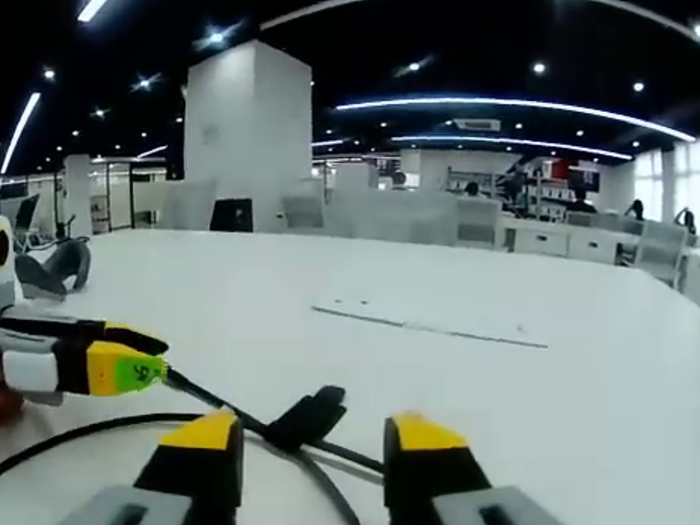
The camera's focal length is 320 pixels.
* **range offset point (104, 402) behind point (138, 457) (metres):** 0.04
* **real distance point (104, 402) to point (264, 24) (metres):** 3.35
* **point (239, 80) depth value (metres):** 2.53
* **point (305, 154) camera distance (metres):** 3.34
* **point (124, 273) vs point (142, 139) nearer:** point (124, 273)
